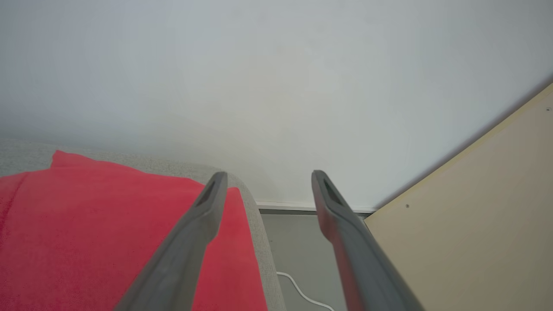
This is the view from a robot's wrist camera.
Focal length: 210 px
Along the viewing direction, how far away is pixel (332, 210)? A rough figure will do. ~0.08 metres.
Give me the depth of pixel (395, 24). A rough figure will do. ~0.34 metres.
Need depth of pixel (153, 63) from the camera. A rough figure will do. ~0.31 metres.
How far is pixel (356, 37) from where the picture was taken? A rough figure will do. ~0.34 metres.
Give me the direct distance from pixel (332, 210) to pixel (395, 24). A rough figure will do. ~0.40 metres.
